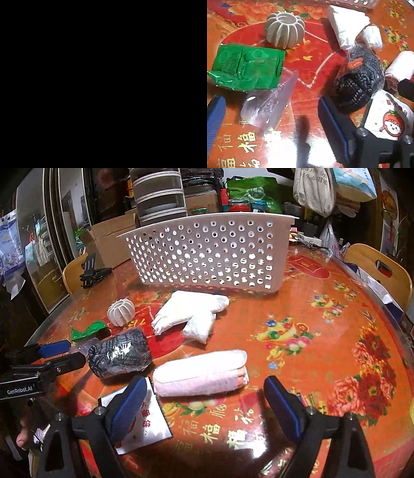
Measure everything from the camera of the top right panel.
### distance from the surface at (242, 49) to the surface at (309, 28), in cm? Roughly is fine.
11 centimetres

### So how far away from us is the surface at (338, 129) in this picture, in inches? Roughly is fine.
4 inches

